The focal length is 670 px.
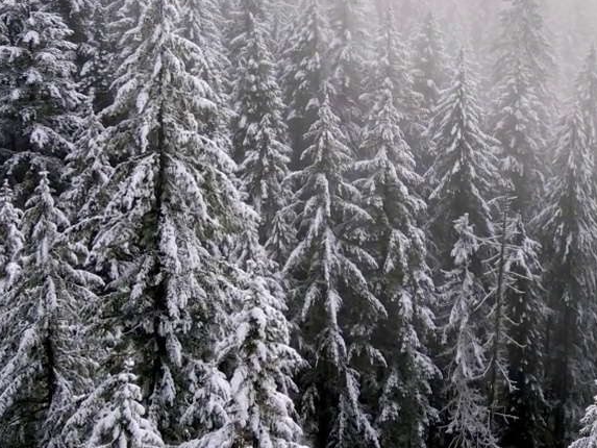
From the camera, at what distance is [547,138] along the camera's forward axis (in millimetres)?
30344

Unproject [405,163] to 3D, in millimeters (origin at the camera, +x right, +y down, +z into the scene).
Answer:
(4115, -2325, 25294)

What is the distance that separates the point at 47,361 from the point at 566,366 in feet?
62.5

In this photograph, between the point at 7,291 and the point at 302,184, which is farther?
the point at 302,184

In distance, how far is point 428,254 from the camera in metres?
27.1

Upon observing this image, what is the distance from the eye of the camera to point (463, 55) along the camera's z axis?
2656cm

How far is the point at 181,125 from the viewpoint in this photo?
15120 mm

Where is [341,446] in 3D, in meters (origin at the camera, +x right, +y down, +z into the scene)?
(1.51, 7.16, 22.66)

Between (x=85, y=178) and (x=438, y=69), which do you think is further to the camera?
(x=438, y=69)

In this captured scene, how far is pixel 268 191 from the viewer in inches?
965

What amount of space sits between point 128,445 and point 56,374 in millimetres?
6745

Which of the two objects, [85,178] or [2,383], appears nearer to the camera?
[2,383]

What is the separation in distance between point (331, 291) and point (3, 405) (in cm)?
940

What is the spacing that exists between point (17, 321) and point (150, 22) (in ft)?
25.5

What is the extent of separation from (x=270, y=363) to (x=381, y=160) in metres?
12.1

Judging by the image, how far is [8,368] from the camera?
676 inches

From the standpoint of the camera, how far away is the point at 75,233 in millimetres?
16306

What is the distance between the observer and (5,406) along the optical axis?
17092 mm

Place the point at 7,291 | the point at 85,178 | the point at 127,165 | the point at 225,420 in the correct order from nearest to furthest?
the point at 225,420
the point at 127,165
the point at 7,291
the point at 85,178

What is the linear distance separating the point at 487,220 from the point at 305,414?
33.7 feet

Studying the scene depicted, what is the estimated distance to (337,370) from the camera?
23.0 meters

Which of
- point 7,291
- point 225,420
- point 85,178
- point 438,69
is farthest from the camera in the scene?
point 438,69

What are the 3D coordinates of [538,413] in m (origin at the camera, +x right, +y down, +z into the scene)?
(9.50, 7.50, 26.10)
